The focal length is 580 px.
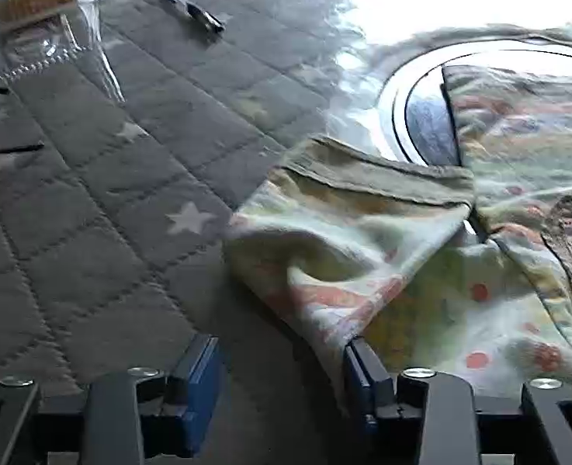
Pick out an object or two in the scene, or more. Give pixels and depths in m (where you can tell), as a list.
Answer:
- clear plastic food box (19, 21)
- quilted grey table (5, 223): 0.300 m
- pen (195, 14): 0.482 m

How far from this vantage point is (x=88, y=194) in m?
0.32

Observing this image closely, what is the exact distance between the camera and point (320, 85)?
0.39 meters

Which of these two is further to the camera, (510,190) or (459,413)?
(510,190)

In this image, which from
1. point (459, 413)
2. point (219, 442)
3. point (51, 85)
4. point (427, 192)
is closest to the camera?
point (459, 413)

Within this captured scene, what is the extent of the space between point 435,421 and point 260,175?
0.24 metres

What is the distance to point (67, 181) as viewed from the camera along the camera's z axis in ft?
1.06

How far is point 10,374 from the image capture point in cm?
22.6

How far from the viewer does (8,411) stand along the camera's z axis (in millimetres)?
84

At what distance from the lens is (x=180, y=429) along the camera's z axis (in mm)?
100

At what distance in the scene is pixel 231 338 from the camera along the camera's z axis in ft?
0.78

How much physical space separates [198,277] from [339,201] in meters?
0.08

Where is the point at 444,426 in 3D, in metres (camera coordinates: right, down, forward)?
(0.025, 0.031, 0.085)

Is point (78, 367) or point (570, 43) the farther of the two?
point (570, 43)

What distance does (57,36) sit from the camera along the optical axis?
0.45 metres

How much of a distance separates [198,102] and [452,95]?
171 millimetres

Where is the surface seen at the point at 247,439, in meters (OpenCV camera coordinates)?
(-0.014, 0.076, 0.203)

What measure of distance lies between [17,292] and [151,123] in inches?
5.94
